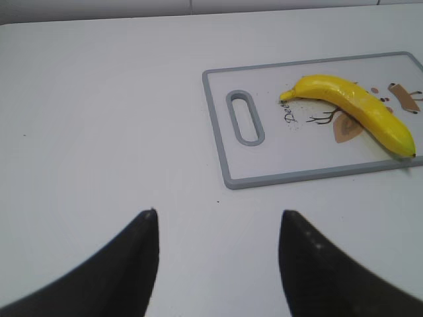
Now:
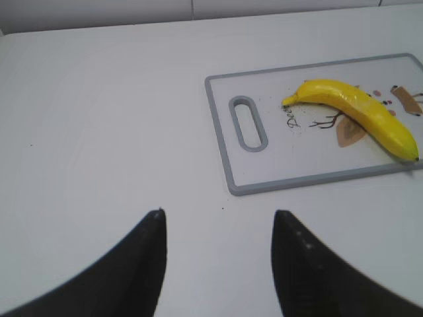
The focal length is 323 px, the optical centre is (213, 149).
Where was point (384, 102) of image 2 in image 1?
[382, 99]
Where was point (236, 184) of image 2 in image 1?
[232, 178]
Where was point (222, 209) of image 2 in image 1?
[217, 202]
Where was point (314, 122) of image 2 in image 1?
[312, 117]
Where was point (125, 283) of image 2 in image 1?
on the gripper
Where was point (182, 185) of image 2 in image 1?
[178, 178]
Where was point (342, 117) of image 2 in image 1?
[339, 113]
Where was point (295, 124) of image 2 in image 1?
[293, 119]
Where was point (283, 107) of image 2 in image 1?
[280, 102]
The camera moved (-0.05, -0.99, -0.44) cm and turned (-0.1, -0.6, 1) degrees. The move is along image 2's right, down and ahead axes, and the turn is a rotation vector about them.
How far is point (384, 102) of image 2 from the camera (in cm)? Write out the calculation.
Same point in image 1: (382, 99)
Lens distortion: small
With the camera's turn undone = (382, 99) rotated by (0.1, 0.6, -1) degrees = (385, 95)
Disparity in y = 95 - 102 = -7 px, too small to triangulate
Depth ≈ 49.2 cm
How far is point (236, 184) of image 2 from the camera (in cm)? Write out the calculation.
Same point in image 1: (232, 178)
Lens distortion: small
With the camera's turn undone = (232, 178) rotated by (0.1, 0.6, -1) degrees = (236, 177)
Disparity in y = 177 - 184 = -7 px, too small to triangulate
Depth ≈ 40.3 cm
